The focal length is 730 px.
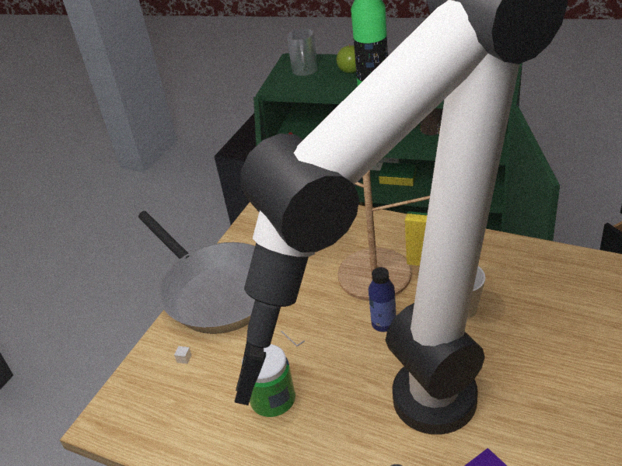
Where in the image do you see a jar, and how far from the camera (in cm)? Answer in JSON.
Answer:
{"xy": [273, 385], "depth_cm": 118.1}

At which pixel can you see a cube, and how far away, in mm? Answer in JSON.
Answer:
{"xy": [183, 355], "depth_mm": 1338}

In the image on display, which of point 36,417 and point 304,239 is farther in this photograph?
point 36,417

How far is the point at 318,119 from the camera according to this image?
225.3cm

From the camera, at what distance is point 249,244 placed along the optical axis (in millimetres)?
1522

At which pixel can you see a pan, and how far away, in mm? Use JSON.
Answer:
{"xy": [205, 283], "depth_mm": 1505}

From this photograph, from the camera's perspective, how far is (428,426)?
115.9 centimetres

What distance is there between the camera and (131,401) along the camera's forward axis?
1.298m

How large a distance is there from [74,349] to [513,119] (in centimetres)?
168.0

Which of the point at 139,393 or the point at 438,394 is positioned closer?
the point at 438,394

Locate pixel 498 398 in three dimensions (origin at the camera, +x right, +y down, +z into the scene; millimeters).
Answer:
(311, 275, 1212)

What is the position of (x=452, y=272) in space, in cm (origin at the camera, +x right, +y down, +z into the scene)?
(19.3, 5.4, 100.3)

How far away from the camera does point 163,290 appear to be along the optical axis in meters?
1.453

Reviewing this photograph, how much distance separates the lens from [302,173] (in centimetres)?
84.1

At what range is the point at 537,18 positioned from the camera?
0.794m

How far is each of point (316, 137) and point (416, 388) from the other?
1.634 feet

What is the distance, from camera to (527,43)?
2.649ft

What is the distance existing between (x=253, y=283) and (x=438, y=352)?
12.88 inches

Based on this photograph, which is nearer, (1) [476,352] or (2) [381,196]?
(1) [476,352]

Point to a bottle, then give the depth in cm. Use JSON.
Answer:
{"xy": [382, 300], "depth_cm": 130.0}

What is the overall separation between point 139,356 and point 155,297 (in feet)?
4.554
